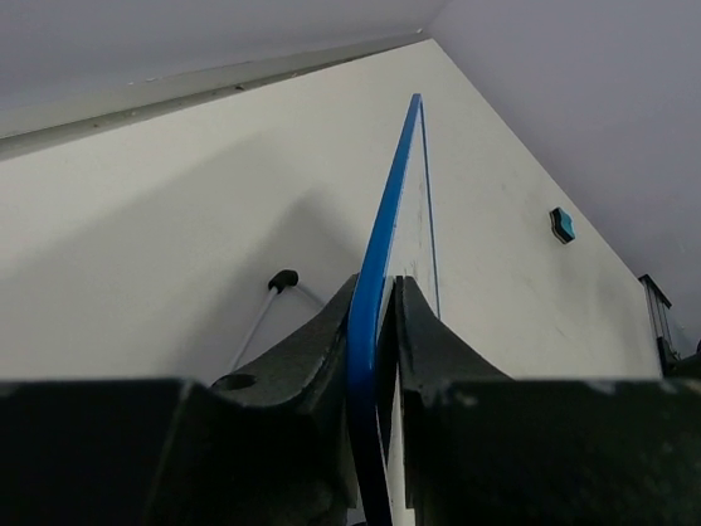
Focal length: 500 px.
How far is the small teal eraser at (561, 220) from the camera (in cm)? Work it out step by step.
Physical size ≈ 6.6 cm
Opposite edges: (559, 207), (566, 242)
Size in the image = sqrt((566 - 559)^2 + (242 - 207)^2) = 36 px
Depth = focal length * physical size / size in the image = 500 * 6.6 / 36 = 91.7 cm
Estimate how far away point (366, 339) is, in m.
0.10
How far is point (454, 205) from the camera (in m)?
0.64
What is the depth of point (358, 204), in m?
0.49
